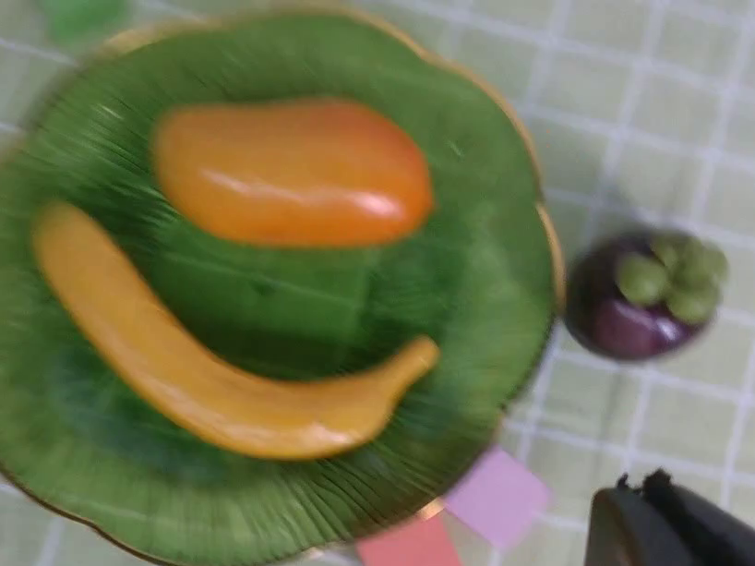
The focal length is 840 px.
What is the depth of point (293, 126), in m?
0.34
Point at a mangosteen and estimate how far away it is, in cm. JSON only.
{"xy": [650, 278], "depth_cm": 34.9}
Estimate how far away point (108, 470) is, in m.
0.35
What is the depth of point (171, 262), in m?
0.39
